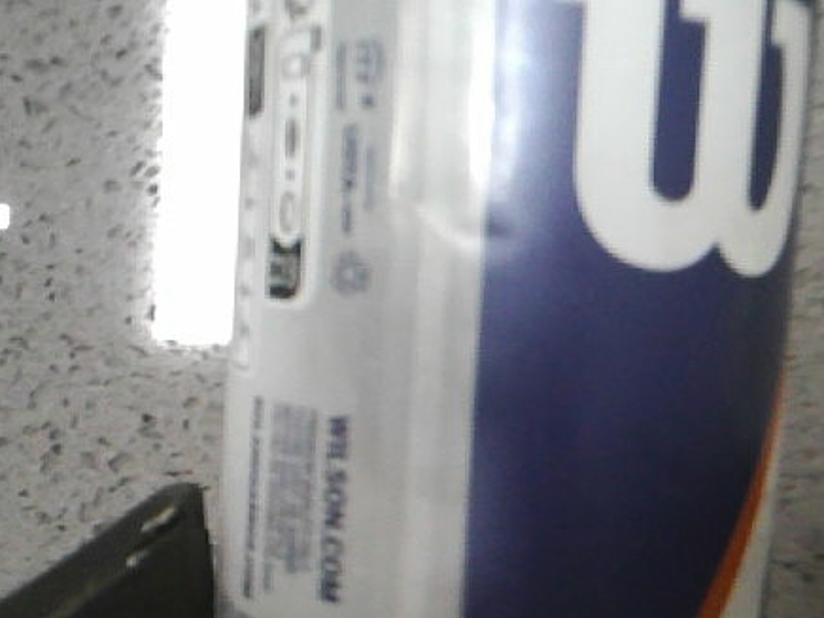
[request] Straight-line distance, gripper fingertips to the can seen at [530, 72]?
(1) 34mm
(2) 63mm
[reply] 2
